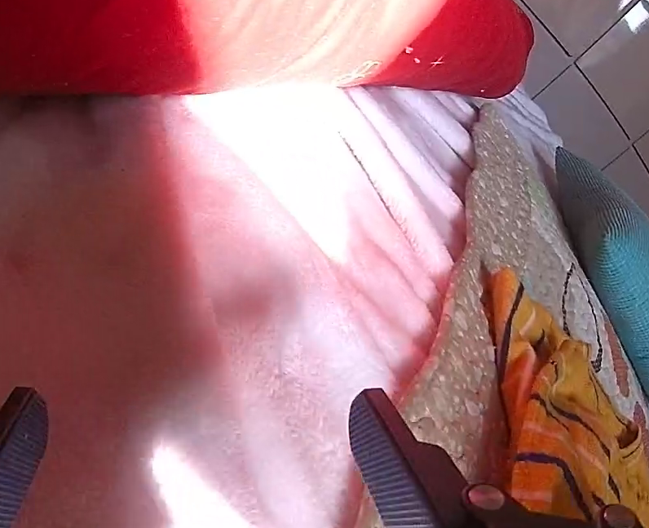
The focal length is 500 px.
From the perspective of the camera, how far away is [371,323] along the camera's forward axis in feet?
0.793

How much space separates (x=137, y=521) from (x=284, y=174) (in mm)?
184

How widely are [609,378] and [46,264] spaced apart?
22.94 inches

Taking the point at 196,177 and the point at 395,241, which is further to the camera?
the point at 395,241

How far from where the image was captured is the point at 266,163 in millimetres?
250

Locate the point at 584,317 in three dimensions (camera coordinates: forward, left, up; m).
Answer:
(0.519, -0.303, -0.058)

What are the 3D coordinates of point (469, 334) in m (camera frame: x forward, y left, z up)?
(0.286, -0.087, -0.041)

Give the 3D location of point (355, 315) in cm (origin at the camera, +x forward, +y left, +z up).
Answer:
(23.6, -1.5, -2.4)

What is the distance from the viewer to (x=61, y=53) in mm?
129

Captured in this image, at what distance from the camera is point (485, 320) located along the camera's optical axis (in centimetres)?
31.9

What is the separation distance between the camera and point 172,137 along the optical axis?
211mm

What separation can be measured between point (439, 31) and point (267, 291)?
224 millimetres

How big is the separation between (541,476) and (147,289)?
0.203m

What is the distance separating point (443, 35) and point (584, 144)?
1.921m

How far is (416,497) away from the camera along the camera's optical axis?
83mm

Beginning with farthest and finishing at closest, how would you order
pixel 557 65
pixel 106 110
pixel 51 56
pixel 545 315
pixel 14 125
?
1. pixel 557 65
2. pixel 545 315
3. pixel 106 110
4. pixel 14 125
5. pixel 51 56

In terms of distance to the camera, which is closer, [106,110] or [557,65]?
[106,110]

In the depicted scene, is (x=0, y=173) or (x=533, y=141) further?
(x=533, y=141)

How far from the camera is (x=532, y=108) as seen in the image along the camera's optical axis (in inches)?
46.03

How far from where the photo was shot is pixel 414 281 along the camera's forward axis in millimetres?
291

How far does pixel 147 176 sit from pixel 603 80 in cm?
210.7

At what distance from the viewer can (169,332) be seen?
15.7 cm

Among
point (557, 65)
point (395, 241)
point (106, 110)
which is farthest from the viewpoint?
point (557, 65)
